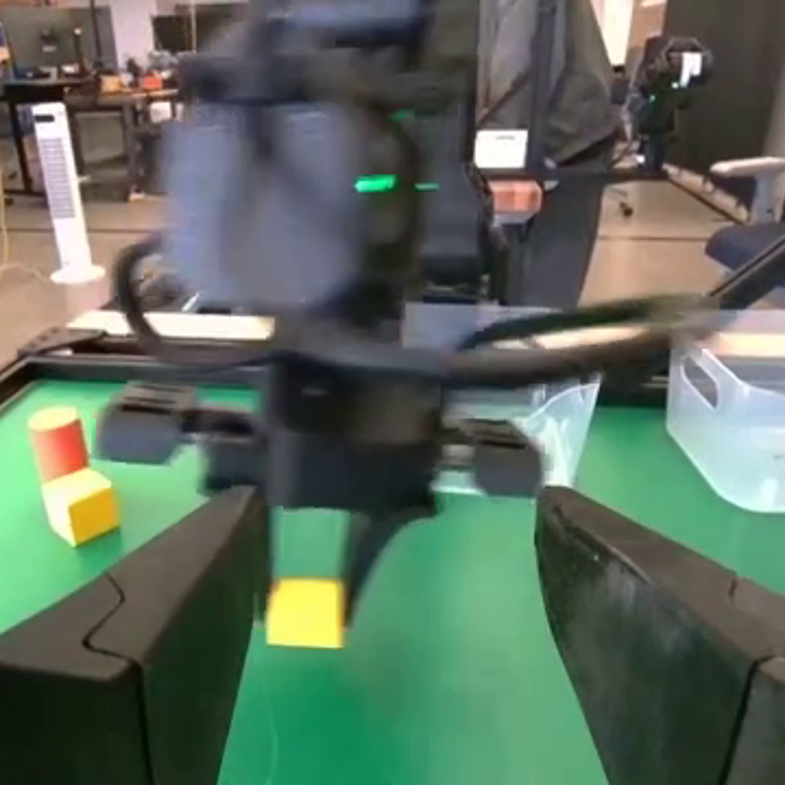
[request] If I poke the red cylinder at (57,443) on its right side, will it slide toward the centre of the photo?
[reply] No
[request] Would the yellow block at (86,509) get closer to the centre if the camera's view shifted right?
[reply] No
